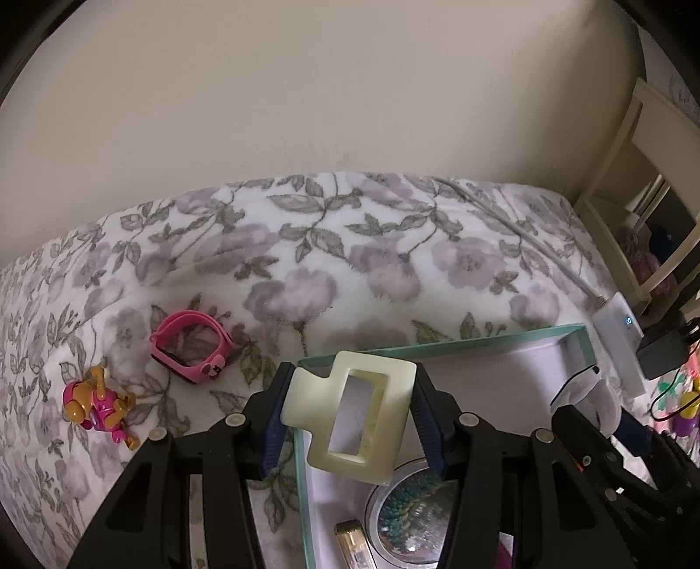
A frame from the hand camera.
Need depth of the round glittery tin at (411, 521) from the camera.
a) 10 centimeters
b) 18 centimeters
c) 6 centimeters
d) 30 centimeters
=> a) 10 centimeters
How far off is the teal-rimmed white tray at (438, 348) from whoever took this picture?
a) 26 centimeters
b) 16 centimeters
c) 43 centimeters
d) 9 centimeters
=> b) 16 centimeters
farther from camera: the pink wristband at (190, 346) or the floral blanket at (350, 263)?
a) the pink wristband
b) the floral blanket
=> b) the floral blanket
